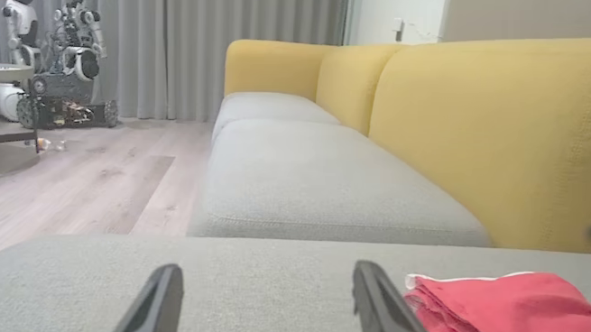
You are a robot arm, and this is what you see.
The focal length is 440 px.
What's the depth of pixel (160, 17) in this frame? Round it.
371 cm.
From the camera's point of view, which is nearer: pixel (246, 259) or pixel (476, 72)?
Pixel (246, 259).
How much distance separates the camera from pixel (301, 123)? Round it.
168 cm.
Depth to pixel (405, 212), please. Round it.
84 cm.
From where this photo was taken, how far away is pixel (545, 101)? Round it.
82 cm.
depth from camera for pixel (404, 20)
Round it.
246 cm.
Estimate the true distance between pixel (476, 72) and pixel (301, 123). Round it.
72 cm.
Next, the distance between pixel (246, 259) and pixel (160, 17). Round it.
360 cm.
